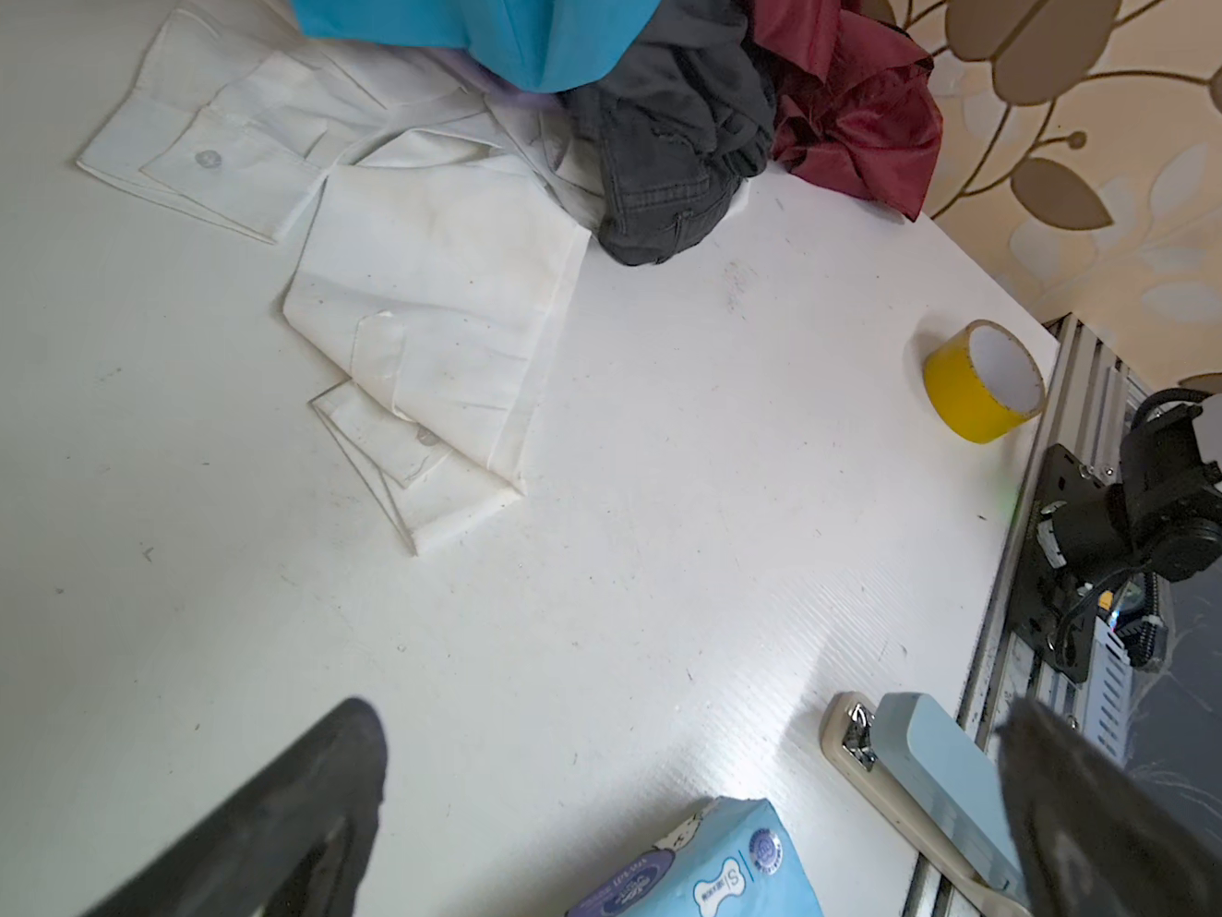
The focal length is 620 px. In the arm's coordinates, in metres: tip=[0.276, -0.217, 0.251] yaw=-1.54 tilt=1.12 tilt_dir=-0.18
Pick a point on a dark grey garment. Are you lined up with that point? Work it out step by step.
Dark grey garment: pixel (675, 118)
Where the gripper would land if lowered vertically: (475, 807)
Gap right in the image ≈ 0.054 m
Gap up in the image ≈ 0.381 m
Image right, in the arm's axes = (cos(yaw), sin(yaw)) = (cos(-1.54), sin(-1.54)) = (0.031, -1.000)
Image up, in the arm's axes = (-sin(yaw), cos(yaw)) = (1.000, 0.031)
Move = gap right * image right + gap up * image up = 0.054 * (0.031, -1.000) + 0.381 * (1.000, 0.031) = (0.383, -0.042) m
New position = tip + move = (0.276, -0.217) + (0.383, -0.042) = (0.659, -0.259) m
Distance to move = sqrt(0.383^2 + (-0.042)^2) = 0.385 m
Lined up (within 0.02 m)? 0.385 >= 0.02, so no
